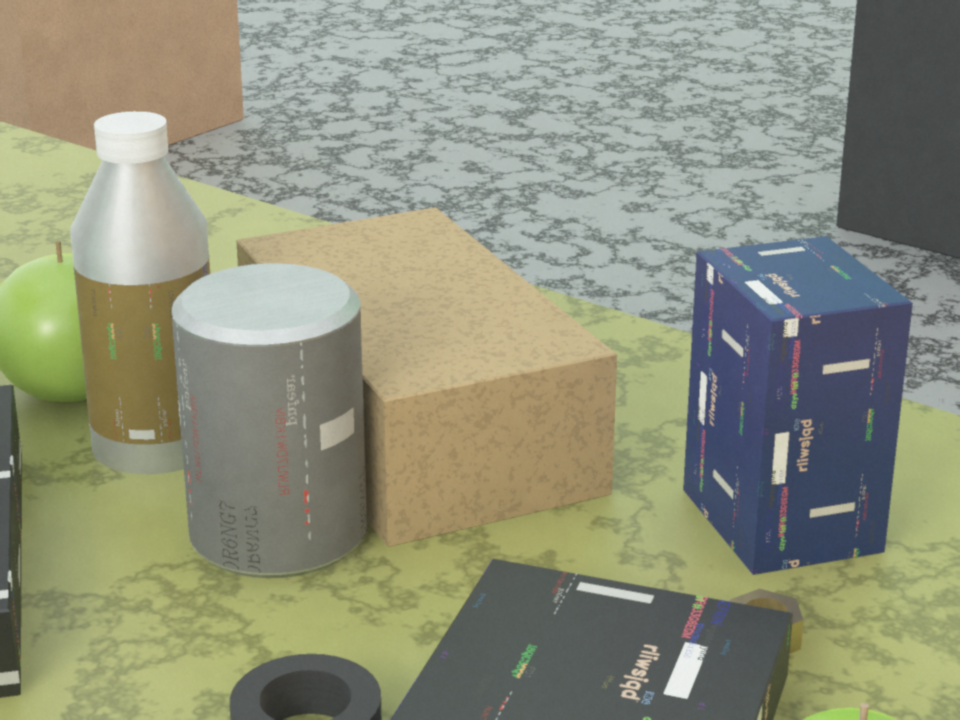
Input: From this vantage point, how far off is the bottle near (134, 292)?
A) 409 mm B) 214 mm C) 783 mm D) 112 mm
Output: C
Input: So which is further, the point at (759, 696) or the box near (460, 376)?
A) the box near (460, 376) B) the point at (759, 696)
Output: A
Input: what depth is the can near (271, 418) at
A) 204 mm B) 708 mm C) 380 mm
Output: B
Input: Can you tell how far the point at (60, 311) is from the camera?
A) 845 mm B) 446 mm
Output: A
